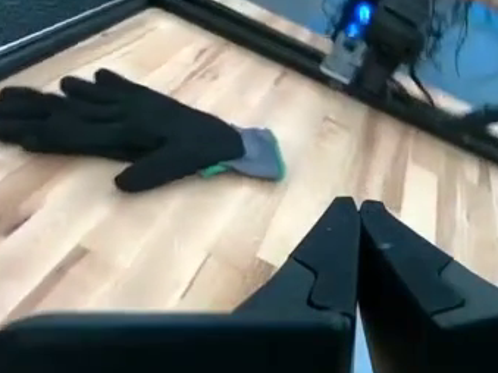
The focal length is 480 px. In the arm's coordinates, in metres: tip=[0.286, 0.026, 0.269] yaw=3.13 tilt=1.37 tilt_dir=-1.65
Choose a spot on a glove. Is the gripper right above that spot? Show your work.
Glove: at (122, 128)
Going straight down, the gripper lands: below the image
Gap right in the image ~ -0.141 m
Gap up in the image ~ 0.326 m
Image right, in the arm's axes = (cos(yaw), sin(yaw)) = (cos(3.13), sin(3.13)) = (-1.000, 0.012)
Image up, in the arm's axes = (-sin(yaw), cos(yaw)) = (-0.012, -1.000)
Move = gap right * image right + gap up * image up = -0.141 * (-1.000, 0.012) + 0.326 * (-0.012, -1.000) = (0.137, -0.328) m
Target = tip + move = (0.286, 0.026) + (0.137, -0.328) = (0.423, -0.302) m
Distance to move = sqrt(0.137**2 + (-0.328)**2) = 0.355 m
Lined up (within 0.02 m)? 0.355 >= 0.02, so no
